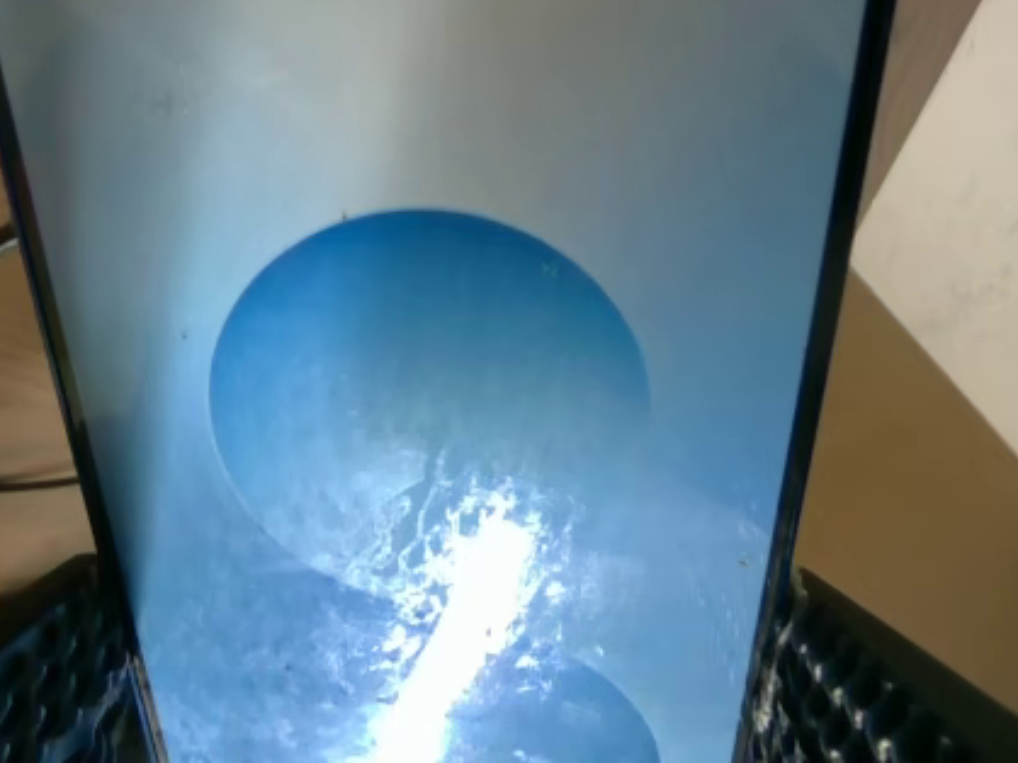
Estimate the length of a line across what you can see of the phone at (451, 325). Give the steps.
True span ≈ 7.4 cm
Opposite edges: (42, 325), (832, 325)
Span in the image = 832 − 42 = 790 px
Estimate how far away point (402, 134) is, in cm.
6.7
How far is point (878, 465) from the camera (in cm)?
85.3
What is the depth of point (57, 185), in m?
0.070
